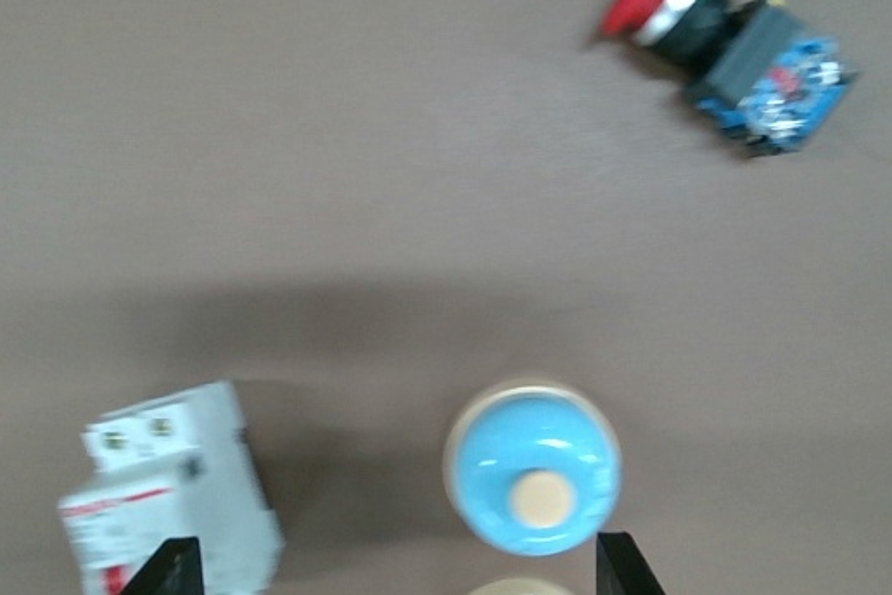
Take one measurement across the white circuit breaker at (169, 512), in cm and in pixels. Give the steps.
Real size ≈ 7.2 cm
Endpoints: (71, 542), (260, 486)
Apparent size = √((260 − 71)² + (542 − 486)²) = 197 px
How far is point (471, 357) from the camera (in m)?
0.260
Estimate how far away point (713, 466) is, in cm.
26.3
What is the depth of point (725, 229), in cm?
25.0
